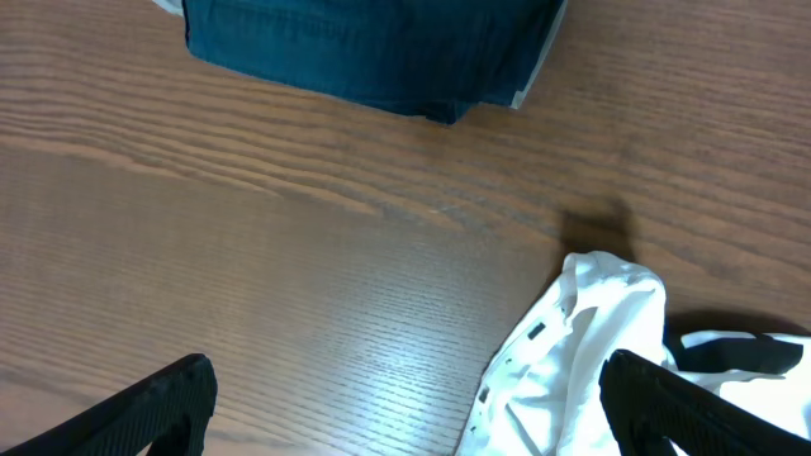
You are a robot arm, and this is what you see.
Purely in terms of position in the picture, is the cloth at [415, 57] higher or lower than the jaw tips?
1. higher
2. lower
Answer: 1
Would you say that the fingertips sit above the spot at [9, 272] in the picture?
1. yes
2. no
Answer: 2
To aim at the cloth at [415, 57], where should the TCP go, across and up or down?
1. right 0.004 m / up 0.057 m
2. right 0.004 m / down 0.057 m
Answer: 1
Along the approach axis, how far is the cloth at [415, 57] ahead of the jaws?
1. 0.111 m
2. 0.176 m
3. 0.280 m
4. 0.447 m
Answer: 2
